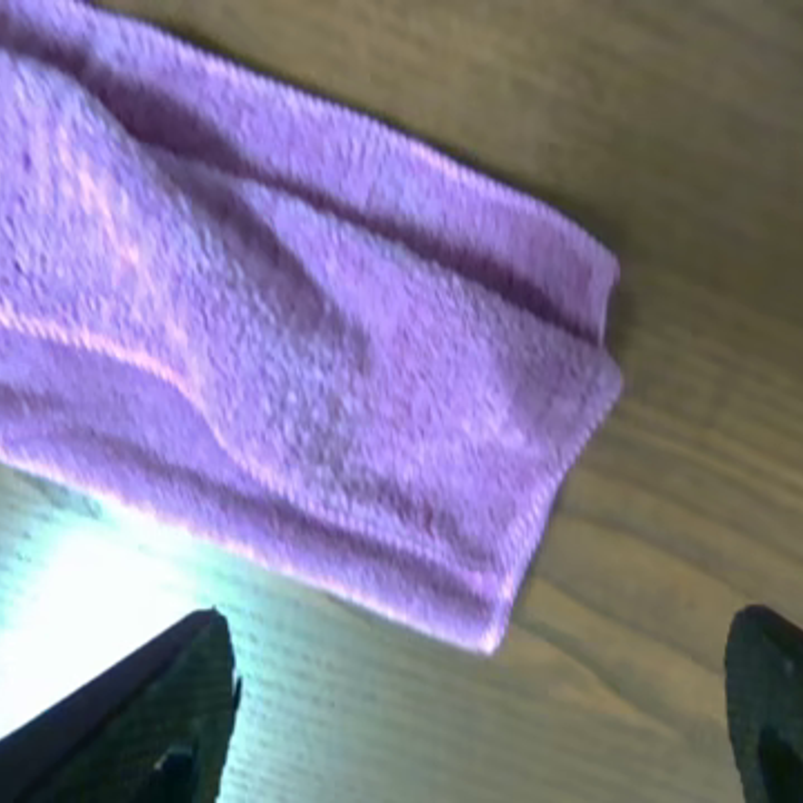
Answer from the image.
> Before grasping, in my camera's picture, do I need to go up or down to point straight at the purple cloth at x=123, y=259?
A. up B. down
A
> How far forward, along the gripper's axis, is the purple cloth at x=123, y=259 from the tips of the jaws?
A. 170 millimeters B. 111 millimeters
B
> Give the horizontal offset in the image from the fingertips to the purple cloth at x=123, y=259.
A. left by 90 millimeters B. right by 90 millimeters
A
